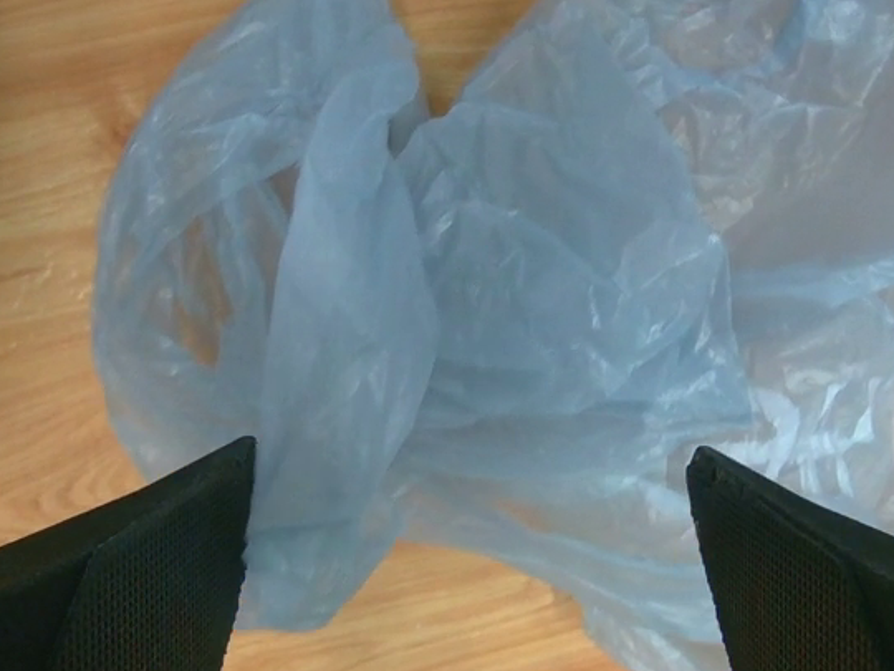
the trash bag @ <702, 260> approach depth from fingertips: 4.6 cm
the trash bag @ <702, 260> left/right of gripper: Right
